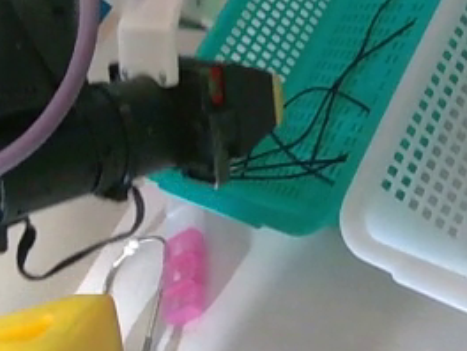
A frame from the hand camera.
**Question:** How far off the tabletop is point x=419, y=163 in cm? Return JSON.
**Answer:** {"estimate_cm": 7.4}

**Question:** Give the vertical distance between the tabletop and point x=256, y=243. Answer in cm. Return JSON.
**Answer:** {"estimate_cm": 0.0}

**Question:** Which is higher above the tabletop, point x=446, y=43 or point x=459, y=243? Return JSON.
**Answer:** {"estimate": "point x=446, y=43"}

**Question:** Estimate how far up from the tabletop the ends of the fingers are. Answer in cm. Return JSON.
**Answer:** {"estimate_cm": 36.0}

